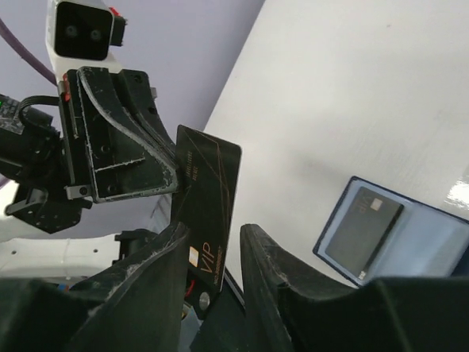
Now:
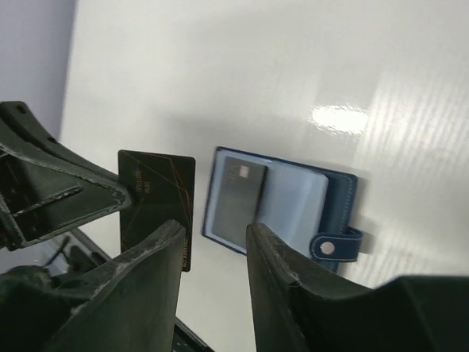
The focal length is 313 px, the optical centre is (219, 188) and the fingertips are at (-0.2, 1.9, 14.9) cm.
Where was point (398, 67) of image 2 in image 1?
out of view
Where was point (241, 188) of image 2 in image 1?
[369, 219]
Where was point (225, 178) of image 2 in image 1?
[354, 206]
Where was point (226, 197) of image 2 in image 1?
[350, 223]
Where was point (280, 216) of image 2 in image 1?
[407, 253]
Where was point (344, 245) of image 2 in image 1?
out of view
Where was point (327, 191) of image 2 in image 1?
out of view
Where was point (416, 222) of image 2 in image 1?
out of view
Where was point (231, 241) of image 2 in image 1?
[343, 266]
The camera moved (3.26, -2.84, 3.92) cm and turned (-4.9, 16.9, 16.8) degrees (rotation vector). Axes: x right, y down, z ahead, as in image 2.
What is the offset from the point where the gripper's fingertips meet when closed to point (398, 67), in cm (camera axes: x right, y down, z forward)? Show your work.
In image 1: out of view, so can't triangulate
Depth ≈ 22.6 cm
Right of the camera ≈ 13.1 cm
Down from the camera ≈ -8.9 cm
Offset = (right, down, depth) - fingertips = (13.1, -8.9, 22.6) - (-0.2, 1.9, 14.9) = (13.3, -10.8, 7.7) cm
Between the fingers? no
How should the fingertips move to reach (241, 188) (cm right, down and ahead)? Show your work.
In image 1: (369, 219)
Lens distortion: small
Corrected for the turn = (369, 219) rotated by (4.9, -16.9, -16.8) degrees = (267, 163)
Shift in x = 267 - 241 = 26 px
Pixels from centre = 267 - 219 = 48 px
Depth = (focal length × move right - pixels from centre × move ahead) / shift = (313 × 3.26 - 48 × 3.92) / 26 = (1020.38 - 188.16) / 26 = 832.22 / 26 = 32.0 cm
Right of the camera = (x - centre x) × depth / focal length = (241 - 219) × 32.0 / 313 = 2.2 cm
Down from the camera = (y - centre y) × depth / focal length = (188 - 188) × 32.0 / 313 = 0.0 cm
Offset = (right, down, depth) - fingertips = (2.2, 0.0, 32.0) - (-0.2, 1.9, 14.9) = (2.4, -1.9, 17.1) cm
Between the fingers? no
